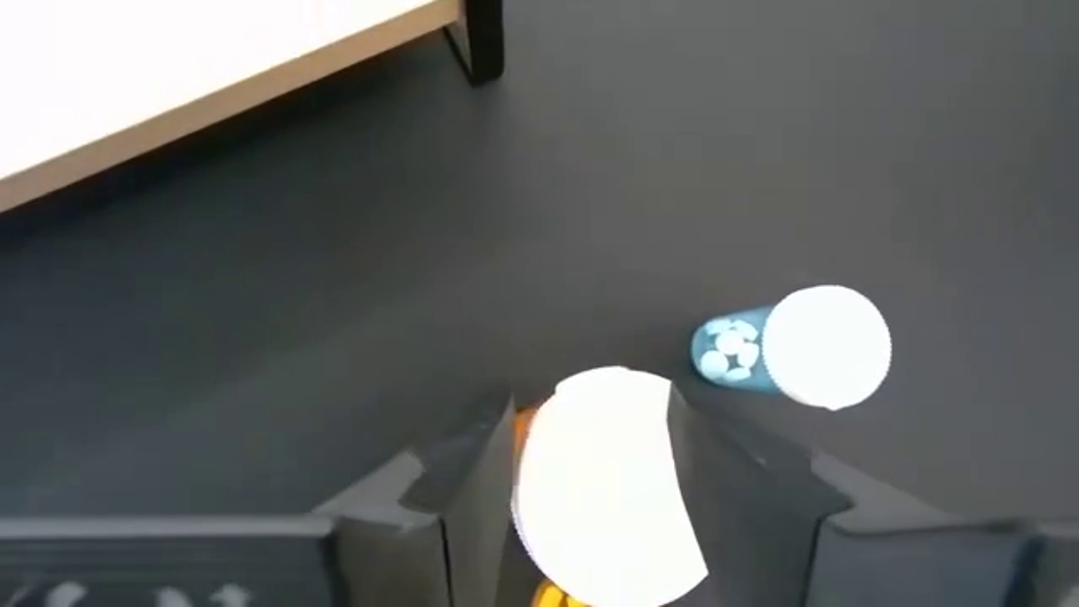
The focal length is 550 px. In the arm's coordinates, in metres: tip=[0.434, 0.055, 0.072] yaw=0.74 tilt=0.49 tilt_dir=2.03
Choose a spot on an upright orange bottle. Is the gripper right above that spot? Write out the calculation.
Upright orange bottle: pixel (606, 491)
Going straight down, the gripper lands at: (574, 399)
Offset right in the picture: about 0.007 m
Offset up in the picture: about -0.022 m
Picture right, in the arm's axes = (cos(yaw), sin(yaw)) = (cos(0.74), sin(0.74)) = (0.738, 0.674)
Picture up, in the arm's axes = (-sin(yaw), cos(yaw)) = (-0.674, 0.738)
Move = offset right * picture right + offset up * picture up = 0.007 * (0.738, 0.674) + (-0.022) * (-0.674, 0.738) = (0.020, -0.012) m
Target = tip + move = (0.434, 0.055) + (0.020, -0.012) = (0.454, 0.043) m
Distance to move = sqrt(0.020^2 + (-0.012)^2) = 0.023 m
Lined up (within 0.02 m)? 0.023 >= 0.02, so no
